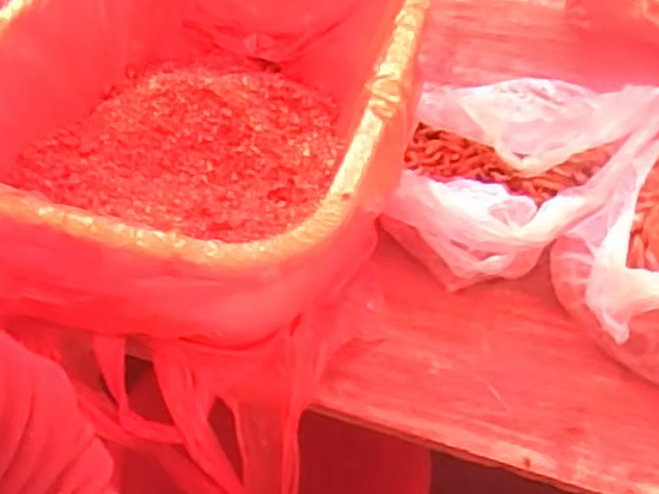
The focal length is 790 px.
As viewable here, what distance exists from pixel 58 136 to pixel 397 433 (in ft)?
1.197

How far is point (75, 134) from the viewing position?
64.9 centimetres

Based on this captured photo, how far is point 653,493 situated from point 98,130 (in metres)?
0.479

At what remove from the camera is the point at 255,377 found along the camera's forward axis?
1.729 feet

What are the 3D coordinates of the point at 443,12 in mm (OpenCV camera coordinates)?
(121, -252, 835)

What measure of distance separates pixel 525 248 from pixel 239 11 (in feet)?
1.227

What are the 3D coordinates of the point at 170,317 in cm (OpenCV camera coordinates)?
(-10.0, 4.4, 49.5)

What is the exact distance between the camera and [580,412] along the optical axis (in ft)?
1.718

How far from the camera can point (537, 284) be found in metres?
0.596

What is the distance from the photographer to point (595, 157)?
602 millimetres

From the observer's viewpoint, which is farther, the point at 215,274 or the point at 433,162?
the point at 433,162

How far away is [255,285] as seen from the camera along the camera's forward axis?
450mm

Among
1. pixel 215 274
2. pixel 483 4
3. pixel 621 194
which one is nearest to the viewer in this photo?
pixel 215 274

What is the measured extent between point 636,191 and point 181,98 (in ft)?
1.164

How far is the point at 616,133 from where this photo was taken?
1.954ft

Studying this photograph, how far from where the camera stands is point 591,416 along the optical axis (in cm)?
52.2

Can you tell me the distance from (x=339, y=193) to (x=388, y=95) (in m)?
0.097

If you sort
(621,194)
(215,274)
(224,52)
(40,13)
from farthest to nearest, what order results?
(224,52) → (40,13) → (621,194) → (215,274)

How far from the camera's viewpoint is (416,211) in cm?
56.9

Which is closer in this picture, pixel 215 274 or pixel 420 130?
pixel 215 274

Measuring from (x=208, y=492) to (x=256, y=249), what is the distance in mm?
225

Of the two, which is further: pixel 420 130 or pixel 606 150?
pixel 420 130

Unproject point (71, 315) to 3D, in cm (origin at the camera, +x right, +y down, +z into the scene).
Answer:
(-16.8, 4.4, 50.8)
